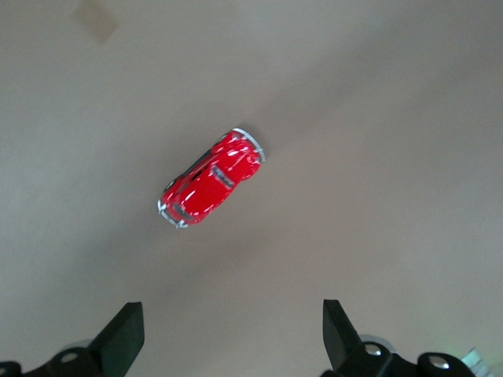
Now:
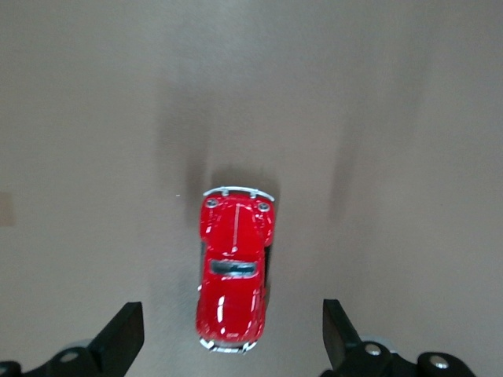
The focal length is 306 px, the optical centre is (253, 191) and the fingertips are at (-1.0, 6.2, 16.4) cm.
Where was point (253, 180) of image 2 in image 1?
[261, 141]
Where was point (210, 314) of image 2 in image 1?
[184, 191]
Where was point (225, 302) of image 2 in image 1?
[200, 191]
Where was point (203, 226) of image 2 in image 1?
[220, 145]
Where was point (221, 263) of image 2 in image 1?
[218, 170]
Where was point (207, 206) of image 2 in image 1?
[231, 137]
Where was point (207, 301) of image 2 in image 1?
[188, 183]
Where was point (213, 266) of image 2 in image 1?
[213, 169]
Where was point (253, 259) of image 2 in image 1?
[236, 179]
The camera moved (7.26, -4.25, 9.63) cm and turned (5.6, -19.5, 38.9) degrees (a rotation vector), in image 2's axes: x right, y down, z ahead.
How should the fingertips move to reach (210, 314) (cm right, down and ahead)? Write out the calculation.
Match in image 1: (184, 191)
Lens distortion: small
With the camera's turn undone = (184, 191) rotated by (-5.6, 19.5, -38.9) degrees = (307, 228)
Disparity in x = 307 − 210 = 97 px
Pixels from centre = 307 − 253 = 54 px
Depth = (focal length × move right − pixels from centre × move ahead) / disparity = (306 × 7.26 − 54 × 9.63) / 97 = (2221.56 − 520.02) / 97 = 1701.54 / 97 = 17.5 cm
Right of the camera = (x − centre x) × depth / focal length = (210 − 253) × 17.5 / 306 = -2.5 cm
Down from the camera = (y − centre y) × depth / focal length = (314 − 191) × 17.5 / 306 = 7.0 cm
From the fingertips = (right, down, depth) − fingertips = (-2.5, 7.0, 17.5) − (-1.0, 6.2, 16.4) = (-1.5, 0.8, 1.1) cm
Would the fingertips close on that exact spot? maybe
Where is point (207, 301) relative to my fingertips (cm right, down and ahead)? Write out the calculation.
Match in image 1: (188, 183)
Lens distortion: small
With the camera's turn undone = (188, 183) rotated by (-5.6, 19.5, -38.9) degrees = (305, 219)
Disparity in x = 305 − 207 = 98 px
Pixels from centre = 305 − 253 = 52 px
Depth = (focal length × move right − pixels from centre × move ahead) / disparity = (306 × 7.26 − 52 × 9.63) / 98 = (2221.56 − 500.76) / 98 = 1720.8 / 98 = 17.6 cm
Right of the camera = (x − centre x) × depth / focal length = (207 − 253) × 17.6 / 306 = -2.6 cm
Down from the camera = (y − centre y) × depth / focal length = (301 − 191) × 17.6 / 306 = 6.3 cm
From the fingertips = (right, down, depth) − fingertips = (-2.6, 6.3, 17.6) − (-1.0, 6.2, 16.4) = (-1.6, 0.1, 1.2) cm
Would the fingertips close on that exact spot? maybe
